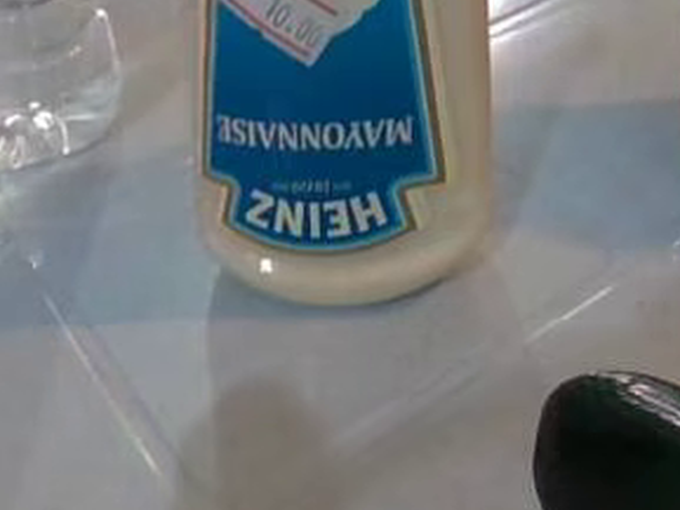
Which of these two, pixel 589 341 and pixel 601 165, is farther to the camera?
pixel 601 165

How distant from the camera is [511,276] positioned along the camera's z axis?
8.11 inches

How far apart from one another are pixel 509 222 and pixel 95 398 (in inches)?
3.90

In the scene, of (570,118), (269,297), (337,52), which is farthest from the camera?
(570,118)

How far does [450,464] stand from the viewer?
0.164 meters

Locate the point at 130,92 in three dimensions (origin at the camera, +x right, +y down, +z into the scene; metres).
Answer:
(-0.067, -0.052, 0.308)

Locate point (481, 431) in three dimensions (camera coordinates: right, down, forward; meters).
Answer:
(0.024, 0.031, 0.170)

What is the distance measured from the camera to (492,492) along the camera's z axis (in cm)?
15.9

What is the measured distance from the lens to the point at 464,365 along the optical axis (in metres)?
0.184

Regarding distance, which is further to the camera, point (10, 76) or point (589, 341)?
point (10, 76)

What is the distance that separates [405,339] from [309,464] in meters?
0.037

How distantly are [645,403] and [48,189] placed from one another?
205 mm

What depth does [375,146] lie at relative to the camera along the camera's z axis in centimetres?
17.7

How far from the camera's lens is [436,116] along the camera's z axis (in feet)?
0.586

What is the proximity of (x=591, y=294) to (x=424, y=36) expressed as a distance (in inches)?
2.51

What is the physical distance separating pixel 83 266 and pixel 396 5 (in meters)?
0.101

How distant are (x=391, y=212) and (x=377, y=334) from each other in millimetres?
25

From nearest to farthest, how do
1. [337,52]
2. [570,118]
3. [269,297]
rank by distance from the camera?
[337,52] → [269,297] → [570,118]

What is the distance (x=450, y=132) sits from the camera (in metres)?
0.182

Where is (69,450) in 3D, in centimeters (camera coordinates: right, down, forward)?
(-5.1, 3.6, 17.4)

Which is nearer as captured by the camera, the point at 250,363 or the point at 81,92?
the point at 250,363

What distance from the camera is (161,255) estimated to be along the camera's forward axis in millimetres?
226

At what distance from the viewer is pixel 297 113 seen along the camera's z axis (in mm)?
172
